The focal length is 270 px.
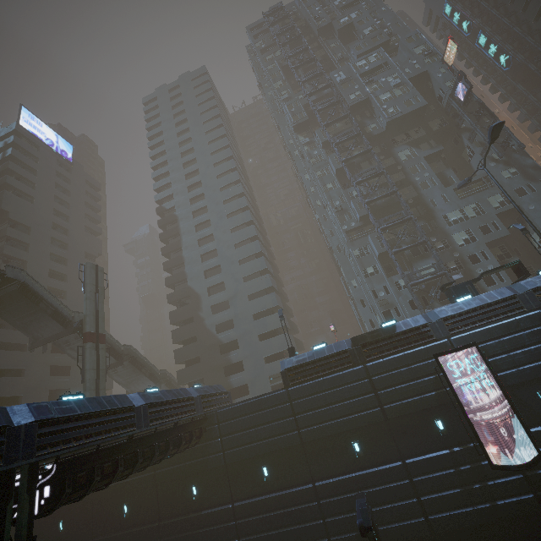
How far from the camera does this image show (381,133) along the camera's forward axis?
41.2m

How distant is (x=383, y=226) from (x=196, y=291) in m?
28.4

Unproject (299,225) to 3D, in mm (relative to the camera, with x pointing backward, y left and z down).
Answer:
(-77562, -8362, -12967)

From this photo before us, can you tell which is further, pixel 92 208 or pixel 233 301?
pixel 92 208

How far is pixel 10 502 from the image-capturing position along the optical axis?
934 centimetres

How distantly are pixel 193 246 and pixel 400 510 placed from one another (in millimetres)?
40208

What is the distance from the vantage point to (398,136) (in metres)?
41.6

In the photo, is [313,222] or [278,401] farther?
[313,222]

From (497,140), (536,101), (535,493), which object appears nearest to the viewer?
(535,493)

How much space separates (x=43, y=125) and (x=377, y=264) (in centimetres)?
6466

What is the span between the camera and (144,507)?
20594 mm

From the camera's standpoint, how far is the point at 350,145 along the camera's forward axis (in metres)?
40.4

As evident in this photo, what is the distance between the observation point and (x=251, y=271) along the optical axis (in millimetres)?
40656

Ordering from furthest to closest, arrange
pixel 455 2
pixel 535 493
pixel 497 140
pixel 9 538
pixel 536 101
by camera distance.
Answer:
1. pixel 455 2
2. pixel 536 101
3. pixel 497 140
4. pixel 535 493
5. pixel 9 538

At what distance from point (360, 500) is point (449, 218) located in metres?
33.3

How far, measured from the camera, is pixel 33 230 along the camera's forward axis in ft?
136

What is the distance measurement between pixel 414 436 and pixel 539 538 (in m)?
6.97

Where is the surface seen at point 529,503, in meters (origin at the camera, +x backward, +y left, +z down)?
(-14.91, -14.28, 12.83)

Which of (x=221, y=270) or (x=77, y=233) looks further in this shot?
(x=77, y=233)

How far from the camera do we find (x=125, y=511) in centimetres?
2077

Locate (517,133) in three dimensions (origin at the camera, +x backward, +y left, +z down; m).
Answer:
(-61.72, -56.41, -31.34)

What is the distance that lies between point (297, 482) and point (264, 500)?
2.57 metres

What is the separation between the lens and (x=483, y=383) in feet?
56.5
